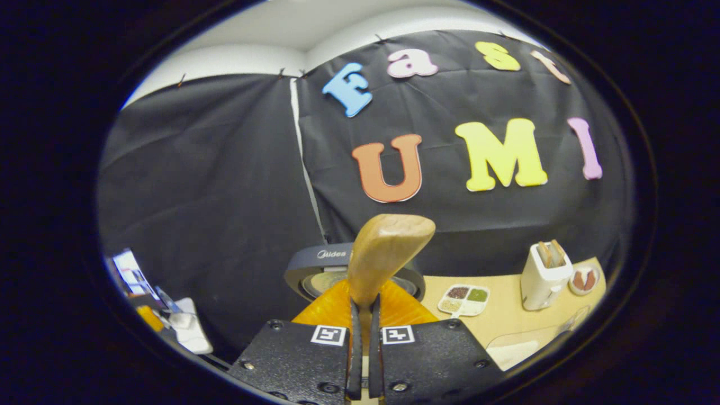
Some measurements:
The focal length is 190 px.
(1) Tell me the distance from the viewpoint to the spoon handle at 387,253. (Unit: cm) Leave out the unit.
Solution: 8.2
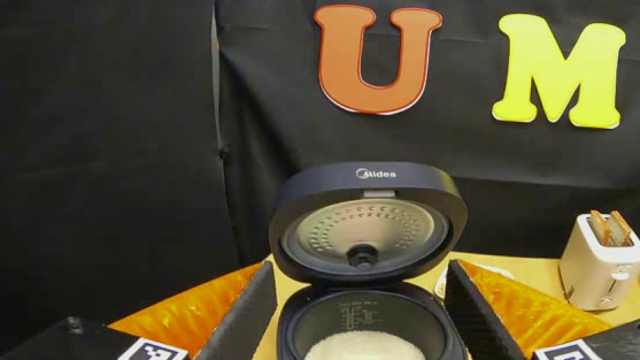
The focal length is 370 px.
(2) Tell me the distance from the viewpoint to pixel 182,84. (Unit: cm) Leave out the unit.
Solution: 88.1
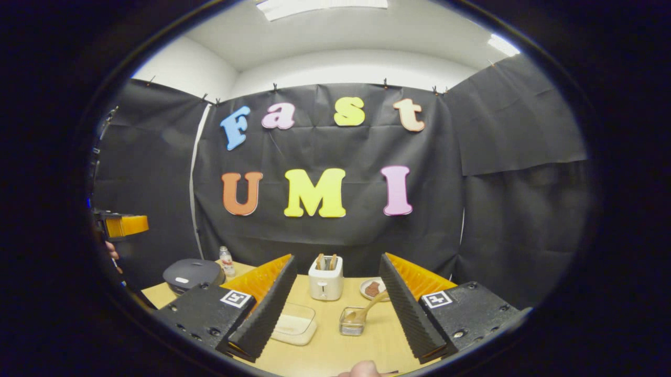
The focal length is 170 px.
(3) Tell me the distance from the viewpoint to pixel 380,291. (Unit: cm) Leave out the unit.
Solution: 60.7
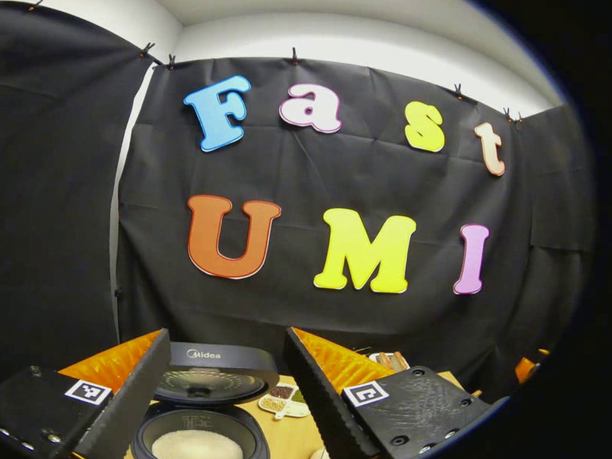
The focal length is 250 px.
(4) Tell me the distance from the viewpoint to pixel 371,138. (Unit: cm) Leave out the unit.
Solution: 80.6
